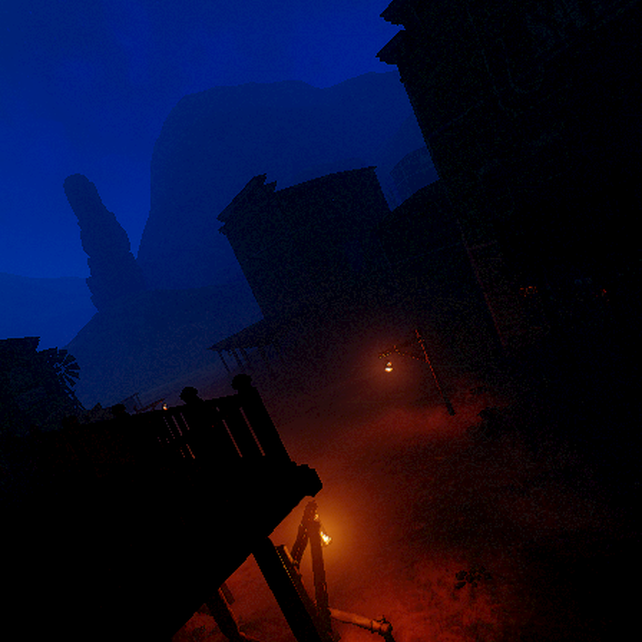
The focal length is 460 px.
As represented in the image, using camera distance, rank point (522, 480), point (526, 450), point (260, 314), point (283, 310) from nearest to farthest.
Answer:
point (522, 480) → point (526, 450) → point (283, 310) → point (260, 314)

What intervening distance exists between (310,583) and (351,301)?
20.0 meters

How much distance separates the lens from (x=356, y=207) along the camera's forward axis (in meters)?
30.9

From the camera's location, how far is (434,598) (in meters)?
8.57

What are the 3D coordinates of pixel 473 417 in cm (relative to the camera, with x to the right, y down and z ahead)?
(507, 321, 1487)

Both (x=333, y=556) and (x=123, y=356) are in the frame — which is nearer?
(x=333, y=556)

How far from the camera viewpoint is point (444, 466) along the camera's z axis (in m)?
12.8

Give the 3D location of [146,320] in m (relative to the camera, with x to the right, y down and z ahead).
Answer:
(-28.69, -0.11, 78.03)

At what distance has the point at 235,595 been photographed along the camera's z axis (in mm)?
11436

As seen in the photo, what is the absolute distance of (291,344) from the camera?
3247cm

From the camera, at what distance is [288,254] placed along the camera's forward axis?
97.0ft

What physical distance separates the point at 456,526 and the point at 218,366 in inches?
1932

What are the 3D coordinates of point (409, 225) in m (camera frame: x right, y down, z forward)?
(4.30, -4.63, 22.12)

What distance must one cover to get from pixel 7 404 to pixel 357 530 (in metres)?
14.7

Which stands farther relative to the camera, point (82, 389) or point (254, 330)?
point (82, 389)

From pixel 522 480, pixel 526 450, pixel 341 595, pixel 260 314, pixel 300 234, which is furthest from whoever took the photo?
pixel 260 314

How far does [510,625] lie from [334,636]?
130 inches

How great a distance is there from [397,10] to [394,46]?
93 centimetres

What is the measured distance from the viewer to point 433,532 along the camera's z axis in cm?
1038

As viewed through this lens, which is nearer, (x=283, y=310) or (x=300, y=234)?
(x=300, y=234)

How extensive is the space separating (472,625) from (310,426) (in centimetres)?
1383

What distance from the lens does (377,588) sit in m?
9.49

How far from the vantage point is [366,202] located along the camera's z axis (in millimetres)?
31257
